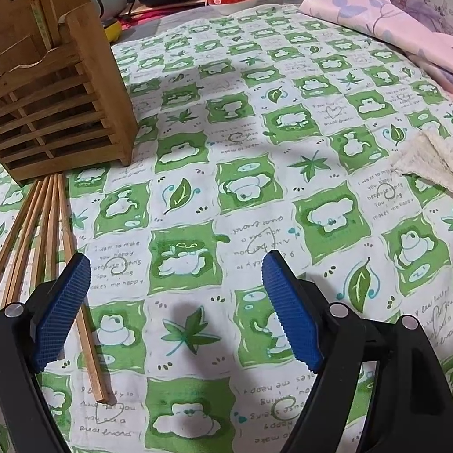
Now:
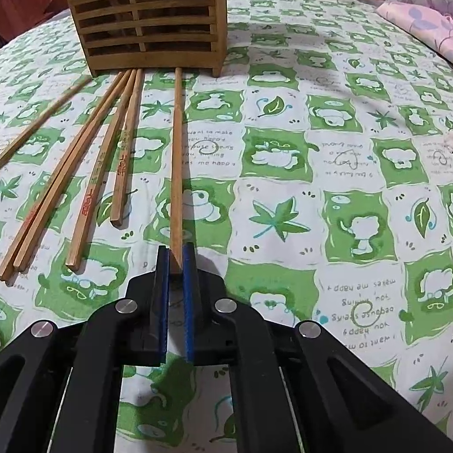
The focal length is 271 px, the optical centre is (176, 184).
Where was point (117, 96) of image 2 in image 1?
[39, 213]
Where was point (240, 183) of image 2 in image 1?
[149, 302]
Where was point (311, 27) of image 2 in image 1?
[226, 60]
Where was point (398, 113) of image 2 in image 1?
[330, 148]
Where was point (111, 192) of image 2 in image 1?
hidden
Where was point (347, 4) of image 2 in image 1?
[268, 11]
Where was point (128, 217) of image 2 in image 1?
[63, 347]
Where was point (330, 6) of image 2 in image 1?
[249, 21]
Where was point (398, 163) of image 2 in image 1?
[329, 224]
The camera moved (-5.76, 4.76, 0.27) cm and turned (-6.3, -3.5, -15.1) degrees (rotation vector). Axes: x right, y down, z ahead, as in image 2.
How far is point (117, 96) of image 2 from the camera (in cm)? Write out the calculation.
Match in image 1: (39, 213)
Lens distortion: too large to triangulate
Estimated depth ≈ 23.2 cm
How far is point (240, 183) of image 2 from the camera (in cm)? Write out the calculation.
Match in image 1: (149, 302)
Lens distortion: too large to triangulate
Estimated depth ≈ 15.0 cm
